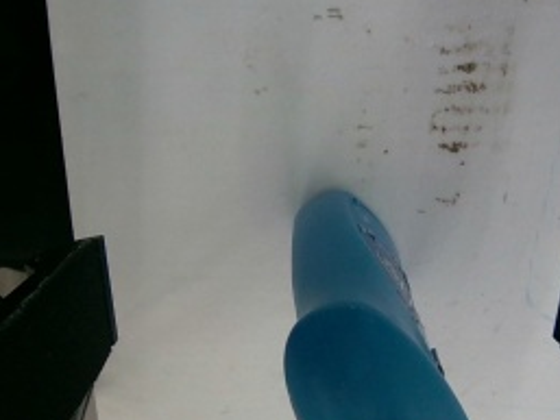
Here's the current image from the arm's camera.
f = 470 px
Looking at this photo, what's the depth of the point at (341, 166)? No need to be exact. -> ~29 cm
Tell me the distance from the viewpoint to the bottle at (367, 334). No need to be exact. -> ~15 cm
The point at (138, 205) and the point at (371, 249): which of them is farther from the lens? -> the point at (138, 205)
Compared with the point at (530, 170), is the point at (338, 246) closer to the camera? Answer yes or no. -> yes
